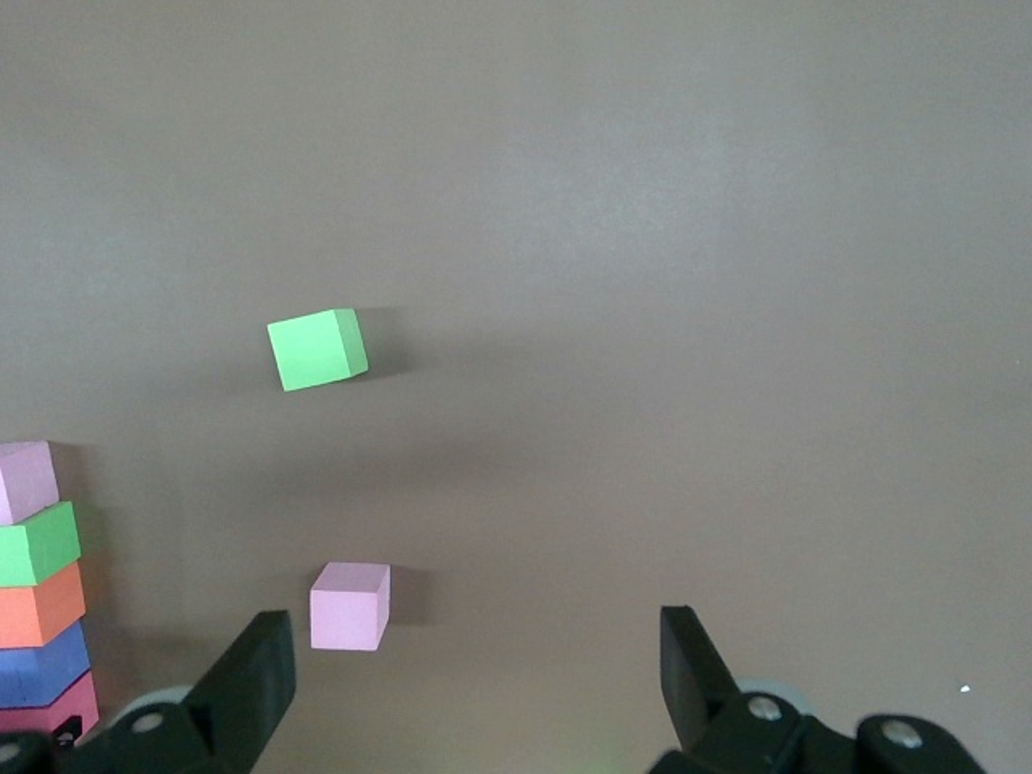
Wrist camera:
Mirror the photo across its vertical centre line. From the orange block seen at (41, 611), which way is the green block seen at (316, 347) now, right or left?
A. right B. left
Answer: B.
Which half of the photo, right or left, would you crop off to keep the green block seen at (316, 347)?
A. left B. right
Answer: B.
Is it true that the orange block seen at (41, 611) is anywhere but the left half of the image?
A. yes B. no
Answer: B.
